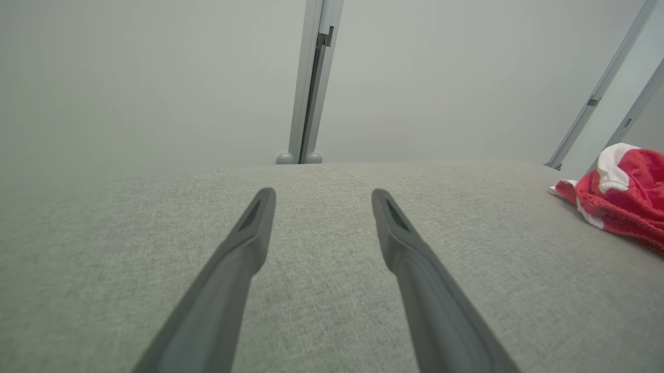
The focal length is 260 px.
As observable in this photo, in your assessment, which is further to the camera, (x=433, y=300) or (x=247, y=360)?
(x=247, y=360)

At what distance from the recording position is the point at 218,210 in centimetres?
18.8

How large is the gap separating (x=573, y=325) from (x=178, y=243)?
243mm

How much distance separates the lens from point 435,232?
205 millimetres

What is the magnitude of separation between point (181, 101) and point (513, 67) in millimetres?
801

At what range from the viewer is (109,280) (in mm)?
123

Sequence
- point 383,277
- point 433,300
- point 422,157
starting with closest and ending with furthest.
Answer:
point 433,300
point 383,277
point 422,157

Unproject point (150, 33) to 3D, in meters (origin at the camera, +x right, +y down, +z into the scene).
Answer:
(-0.268, -0.223, 0.365)

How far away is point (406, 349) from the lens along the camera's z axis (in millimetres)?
117

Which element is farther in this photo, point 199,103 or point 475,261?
point 199,103

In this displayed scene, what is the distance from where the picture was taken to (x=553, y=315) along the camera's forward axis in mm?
148

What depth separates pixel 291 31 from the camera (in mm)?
440

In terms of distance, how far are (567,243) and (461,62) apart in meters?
0.522

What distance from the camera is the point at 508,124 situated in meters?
0.771

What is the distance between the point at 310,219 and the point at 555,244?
8.59 inches

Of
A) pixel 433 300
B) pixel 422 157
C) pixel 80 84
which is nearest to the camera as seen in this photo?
pixel 433 300

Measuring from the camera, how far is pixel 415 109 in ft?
2.056

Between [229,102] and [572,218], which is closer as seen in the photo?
[572,218]

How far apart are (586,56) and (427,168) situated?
851mm

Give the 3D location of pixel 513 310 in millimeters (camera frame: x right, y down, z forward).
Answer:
(109, 76, 147)

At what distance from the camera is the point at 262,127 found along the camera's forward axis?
20.02 inches

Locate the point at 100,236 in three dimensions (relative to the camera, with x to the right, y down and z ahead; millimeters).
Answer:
(-138, 33, 148)

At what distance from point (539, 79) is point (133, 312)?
98.9 cm
